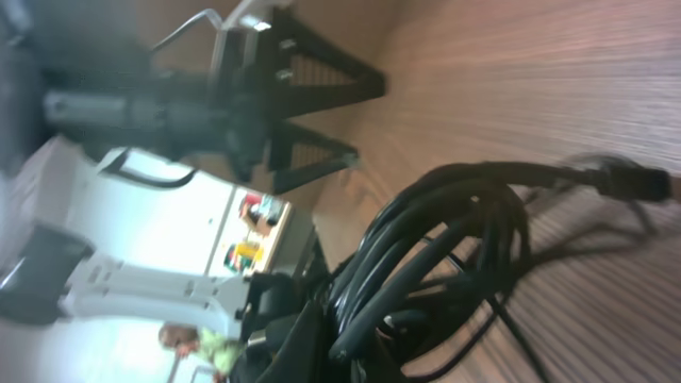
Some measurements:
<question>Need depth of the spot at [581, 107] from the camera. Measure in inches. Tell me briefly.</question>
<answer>The distance from the camera to the spot at [581, 107] is 10.4 inches.</answer>
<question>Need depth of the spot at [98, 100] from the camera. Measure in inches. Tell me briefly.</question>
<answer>The distance from the camera to the spot at [98, 100] is 8.1 inches.</answer>
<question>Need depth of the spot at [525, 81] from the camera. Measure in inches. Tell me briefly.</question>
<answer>The distance from the camera to the spot at [525, 81] is 13.1 inches.</answer>
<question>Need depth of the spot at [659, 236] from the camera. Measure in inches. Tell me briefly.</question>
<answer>The distance from the camera to the spot at [659, 236] is 7.5 inches.</answer>
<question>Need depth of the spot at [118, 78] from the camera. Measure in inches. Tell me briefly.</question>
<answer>The distance from the camera to the spot at [118, 78] is 8.2 inches.</answer>
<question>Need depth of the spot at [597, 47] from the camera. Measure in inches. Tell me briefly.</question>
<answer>The distance from the camera to the spot at [597, 47] is 10.5 inches.</answer>
